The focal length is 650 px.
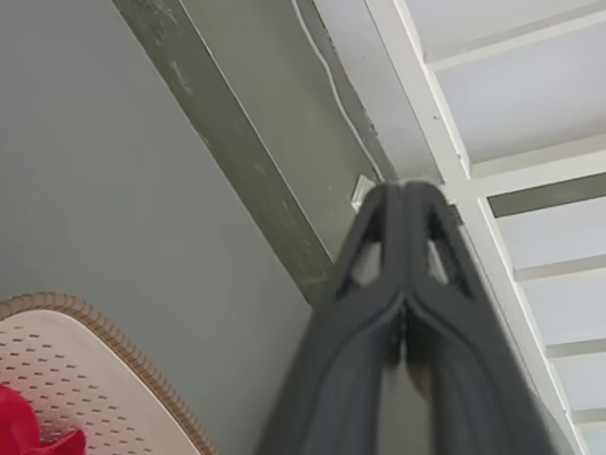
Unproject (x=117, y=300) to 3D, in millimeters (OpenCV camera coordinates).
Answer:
(-177, 68, 657)

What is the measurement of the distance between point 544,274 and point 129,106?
66.3cm

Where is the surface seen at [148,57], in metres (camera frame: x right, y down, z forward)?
(-0.177, -0.197, 0.752)

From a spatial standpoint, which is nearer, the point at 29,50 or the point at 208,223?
the point at 29,50

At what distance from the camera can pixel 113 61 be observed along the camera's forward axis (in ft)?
2.314

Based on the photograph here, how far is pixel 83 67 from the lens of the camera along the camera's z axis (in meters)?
0.669

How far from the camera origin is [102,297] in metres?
0.644

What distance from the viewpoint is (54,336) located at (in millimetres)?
460

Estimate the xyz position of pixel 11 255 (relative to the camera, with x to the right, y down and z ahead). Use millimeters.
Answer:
(-241, 21, 570)

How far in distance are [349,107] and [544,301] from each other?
54.9cm

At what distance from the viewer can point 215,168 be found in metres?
0.823

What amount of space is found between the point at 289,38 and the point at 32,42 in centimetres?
37.8

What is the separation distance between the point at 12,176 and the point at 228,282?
0.980ft

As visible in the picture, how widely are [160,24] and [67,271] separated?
0.951 feet

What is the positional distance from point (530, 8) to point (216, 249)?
0.613m

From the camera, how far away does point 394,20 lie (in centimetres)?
77.0

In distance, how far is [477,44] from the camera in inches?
30.91

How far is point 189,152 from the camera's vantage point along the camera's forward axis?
78.9 cm

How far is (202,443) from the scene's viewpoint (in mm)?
524
